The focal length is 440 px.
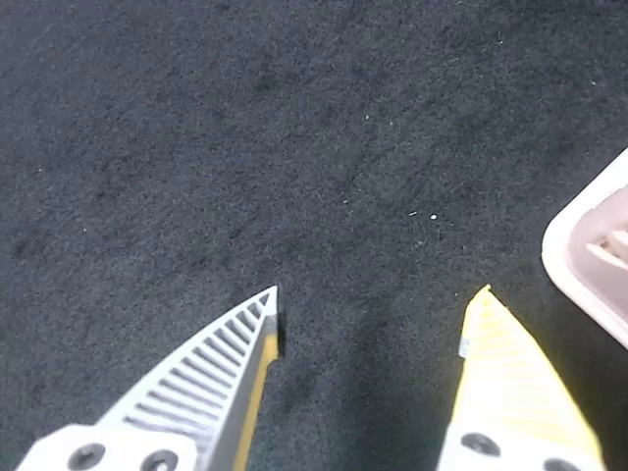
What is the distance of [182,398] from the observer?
0.294 feet

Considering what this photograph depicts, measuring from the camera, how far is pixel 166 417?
0.09 metres

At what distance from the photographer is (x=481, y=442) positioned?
7.6 centimetres

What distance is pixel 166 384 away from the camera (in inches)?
3.72
